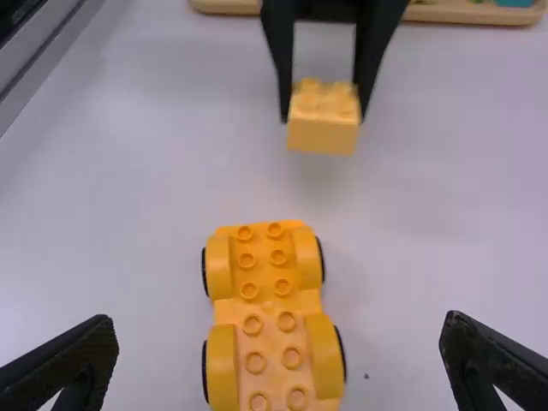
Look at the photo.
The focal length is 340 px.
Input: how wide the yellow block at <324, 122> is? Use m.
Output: 0.030 m.
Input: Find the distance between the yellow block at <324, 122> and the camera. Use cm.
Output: 14.5 cm.
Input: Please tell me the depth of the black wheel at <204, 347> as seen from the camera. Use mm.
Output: 149 mm.
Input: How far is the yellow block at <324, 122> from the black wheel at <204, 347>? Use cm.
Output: 11.2 cm.
